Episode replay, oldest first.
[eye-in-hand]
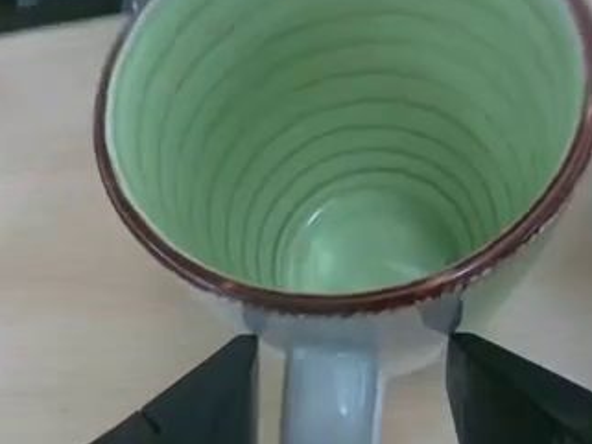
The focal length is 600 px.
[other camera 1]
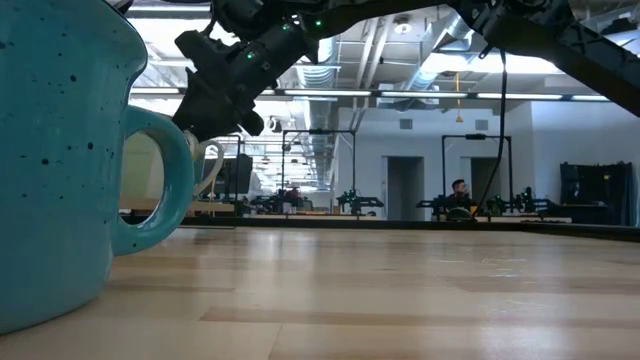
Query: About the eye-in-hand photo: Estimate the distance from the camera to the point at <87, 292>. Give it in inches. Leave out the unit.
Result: 8.3
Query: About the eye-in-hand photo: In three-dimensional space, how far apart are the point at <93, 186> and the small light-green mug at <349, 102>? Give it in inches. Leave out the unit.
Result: 4.9
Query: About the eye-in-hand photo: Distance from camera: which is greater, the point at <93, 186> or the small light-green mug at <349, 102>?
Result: point at <93, 186>
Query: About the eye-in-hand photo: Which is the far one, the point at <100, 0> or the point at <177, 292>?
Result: point at <100, 0>
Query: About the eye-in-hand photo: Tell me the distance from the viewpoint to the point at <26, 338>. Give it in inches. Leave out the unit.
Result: 8.1
